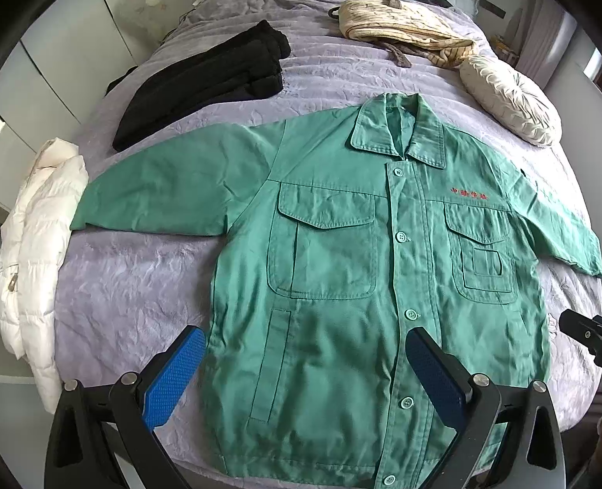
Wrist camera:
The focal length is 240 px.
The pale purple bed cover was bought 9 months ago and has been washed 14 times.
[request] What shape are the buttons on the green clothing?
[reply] Round
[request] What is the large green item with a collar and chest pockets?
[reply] It is a button-up work jacket.
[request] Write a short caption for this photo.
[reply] Green jacket laid out on a bed
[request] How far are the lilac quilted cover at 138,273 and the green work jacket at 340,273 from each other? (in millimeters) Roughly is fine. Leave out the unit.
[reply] 289
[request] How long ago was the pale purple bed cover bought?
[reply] The bed cover was bought 9 months ago.
